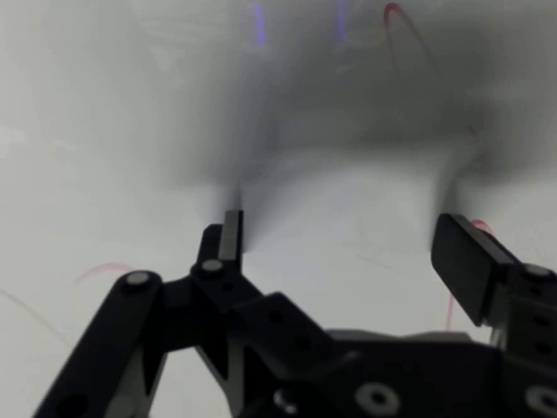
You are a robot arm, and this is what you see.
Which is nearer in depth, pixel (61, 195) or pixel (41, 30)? pixel (41, 30)
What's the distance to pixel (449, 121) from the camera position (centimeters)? 18.5
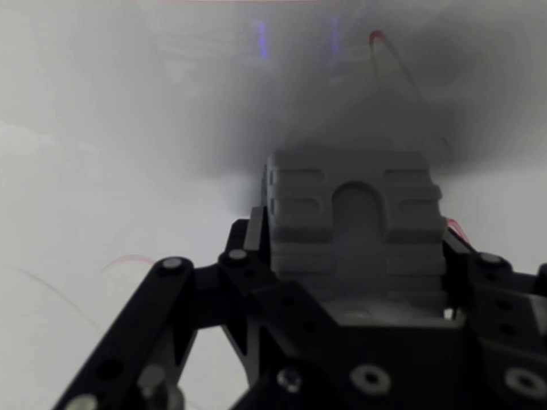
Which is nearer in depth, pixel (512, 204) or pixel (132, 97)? pixel (132, 97)
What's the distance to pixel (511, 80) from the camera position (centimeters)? 18.7
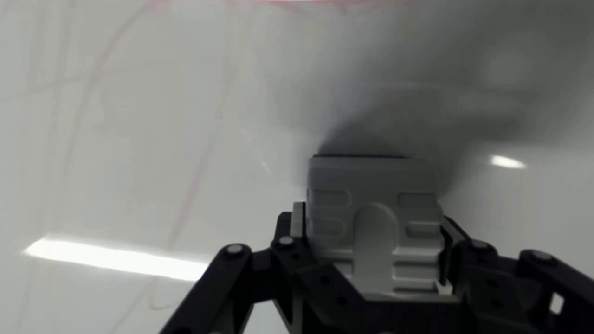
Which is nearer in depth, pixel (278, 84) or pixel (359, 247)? pixel (359, 247)
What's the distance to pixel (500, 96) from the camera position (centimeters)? 15.2
